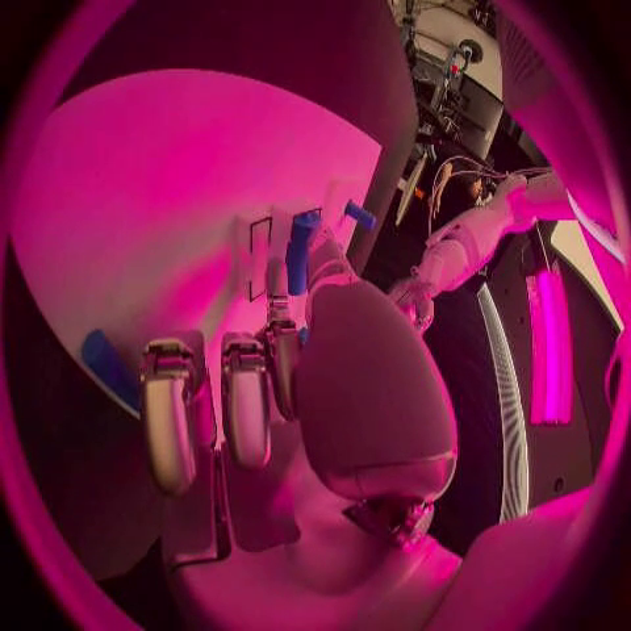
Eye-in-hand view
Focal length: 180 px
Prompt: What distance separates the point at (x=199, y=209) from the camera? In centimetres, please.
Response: 7.6 centimetres.

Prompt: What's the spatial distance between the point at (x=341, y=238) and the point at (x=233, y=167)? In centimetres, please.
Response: 21.7 centimetres.

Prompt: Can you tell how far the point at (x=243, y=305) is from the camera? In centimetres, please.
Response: 15.0 centimetres.

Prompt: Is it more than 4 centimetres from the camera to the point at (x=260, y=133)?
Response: Yes.

